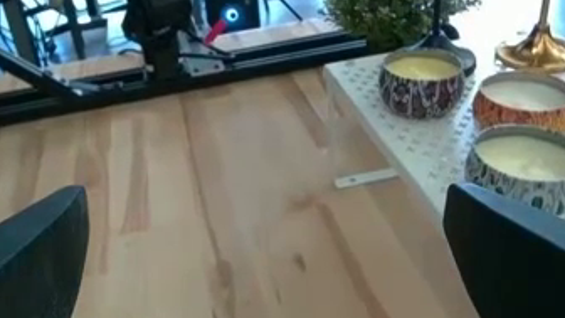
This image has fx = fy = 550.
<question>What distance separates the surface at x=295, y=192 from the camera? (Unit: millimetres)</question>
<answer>about 573 millimetres</answer>
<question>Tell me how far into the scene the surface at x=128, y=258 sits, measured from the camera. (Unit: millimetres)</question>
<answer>about 507 millimetres</answer>
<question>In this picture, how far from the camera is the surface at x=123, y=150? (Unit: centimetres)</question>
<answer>about 65.6 centimetres</answer>
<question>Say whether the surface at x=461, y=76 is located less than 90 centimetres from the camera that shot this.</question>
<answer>yep</answer>
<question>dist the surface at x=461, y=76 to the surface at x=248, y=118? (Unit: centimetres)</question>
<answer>about 34.3 centimetres</answer>
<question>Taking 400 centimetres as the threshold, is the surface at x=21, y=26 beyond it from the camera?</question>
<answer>nope</answer>
